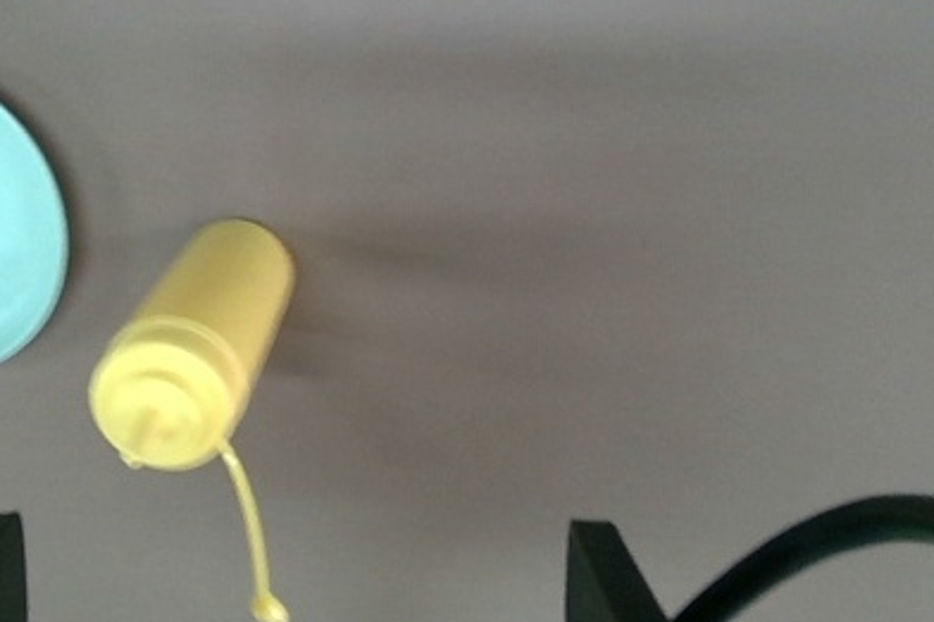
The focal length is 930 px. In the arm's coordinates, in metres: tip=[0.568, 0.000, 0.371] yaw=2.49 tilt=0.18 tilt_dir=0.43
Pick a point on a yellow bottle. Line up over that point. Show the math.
Yellow bottle: pixel (194, 341)
Spot straight below the gripper: (393, 132)
Error right in the picture ≈ -0.080 m
Error up in the picture ≈ -0.062 m
Picture right, in the arm's axes = (cos(yaw), sin(yaw)) = (cos(2.49), sin(2.49)) = (-0.795, 0.606)
Picture up, in the arm's axes = (-sin(yaw), cos(yaw)) = (-0.606, -0.795)
Move = error right · picture right + error up · picture up = -0.080 · (-0.795, 0.606) + (-0.062) · (-0.606, -0.795) = (0.101, 0.001) m
New position = tip + move = (0.568, 0.000) + (0.101, 0.001) = (0.669, 0.001) m
Length of the move = √(0.101² + 0.001²) = 0.101 m
Lined up before moving (within 0.02 m)? 0.101 ≥ 0.02, so no
